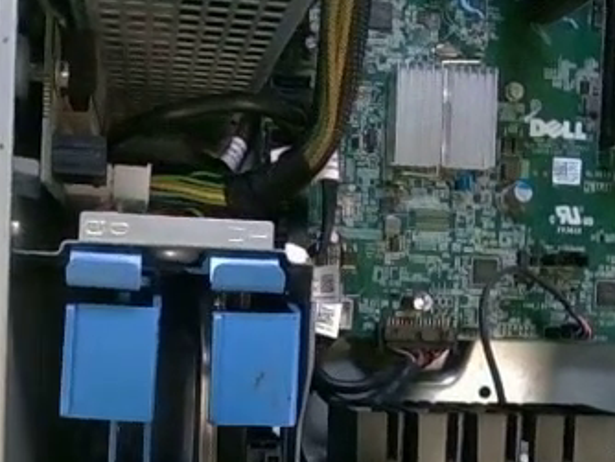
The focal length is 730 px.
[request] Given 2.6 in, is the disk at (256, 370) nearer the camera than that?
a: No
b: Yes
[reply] a: No
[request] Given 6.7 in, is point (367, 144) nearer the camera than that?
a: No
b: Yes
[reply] a: No
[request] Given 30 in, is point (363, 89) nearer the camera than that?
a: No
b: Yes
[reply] b: Yes
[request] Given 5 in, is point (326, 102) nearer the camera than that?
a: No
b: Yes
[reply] a: No
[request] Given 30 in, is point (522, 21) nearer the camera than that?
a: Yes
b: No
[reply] a: Yes
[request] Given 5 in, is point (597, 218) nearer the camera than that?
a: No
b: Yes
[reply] a: No
